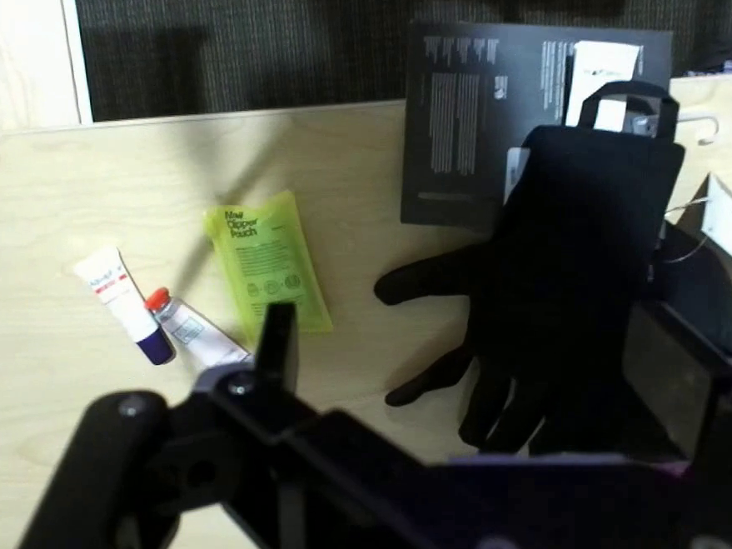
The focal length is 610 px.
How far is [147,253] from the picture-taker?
40.1 centimetres

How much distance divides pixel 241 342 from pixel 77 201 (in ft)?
0.46

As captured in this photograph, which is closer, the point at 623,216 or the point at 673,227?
the point at 623,216

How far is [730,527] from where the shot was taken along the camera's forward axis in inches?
2.90

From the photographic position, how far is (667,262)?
357mm

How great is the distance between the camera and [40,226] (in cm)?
39.5

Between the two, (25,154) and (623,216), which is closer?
(623,216)

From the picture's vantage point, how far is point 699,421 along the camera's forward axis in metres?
0.13

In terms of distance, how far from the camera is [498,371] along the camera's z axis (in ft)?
1.30

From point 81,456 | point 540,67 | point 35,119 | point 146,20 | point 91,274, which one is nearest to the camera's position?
point 81,456

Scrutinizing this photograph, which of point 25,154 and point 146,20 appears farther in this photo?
point 146,20

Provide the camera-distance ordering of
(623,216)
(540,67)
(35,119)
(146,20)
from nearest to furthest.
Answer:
(623,216), (540,67), (35,119), (146,20)

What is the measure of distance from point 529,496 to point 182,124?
1.125 feet

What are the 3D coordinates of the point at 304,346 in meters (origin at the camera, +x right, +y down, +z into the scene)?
(-0.043, 0.049, 0.422)

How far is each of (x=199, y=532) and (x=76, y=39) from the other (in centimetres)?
37.9

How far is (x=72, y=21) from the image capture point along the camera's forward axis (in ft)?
1.42

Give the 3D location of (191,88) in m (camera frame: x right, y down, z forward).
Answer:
(-0.318, -0.339, 1.103)

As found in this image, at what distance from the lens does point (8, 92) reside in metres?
0.44

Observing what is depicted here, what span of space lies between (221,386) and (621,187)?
0.29 metres

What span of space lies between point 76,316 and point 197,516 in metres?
0.18

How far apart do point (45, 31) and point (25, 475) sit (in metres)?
0.33

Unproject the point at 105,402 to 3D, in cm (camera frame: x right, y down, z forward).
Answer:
(-4.6, 2.2, 10.6)

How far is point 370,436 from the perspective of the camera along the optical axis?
93 millimetres
